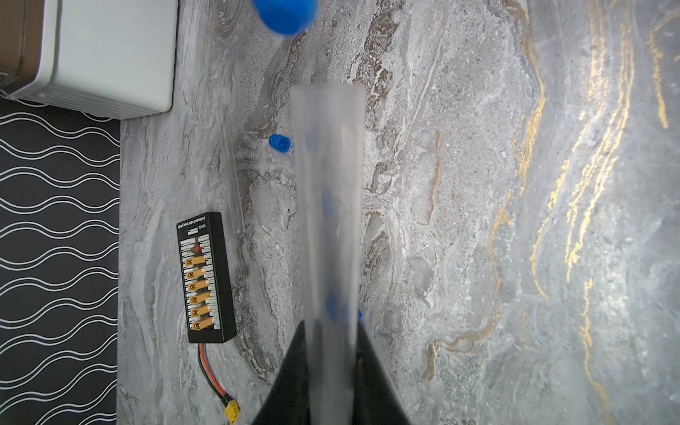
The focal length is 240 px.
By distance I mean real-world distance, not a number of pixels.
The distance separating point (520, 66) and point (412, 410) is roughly 9.8 in.
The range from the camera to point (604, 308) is 5.5 in.
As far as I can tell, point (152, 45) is 13.0 in from the camera.
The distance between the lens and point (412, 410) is 7.4 in.
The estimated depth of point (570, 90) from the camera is 5.9 in.
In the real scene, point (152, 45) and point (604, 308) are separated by 20.6 in, point to point.
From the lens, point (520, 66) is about 6.3 in away.
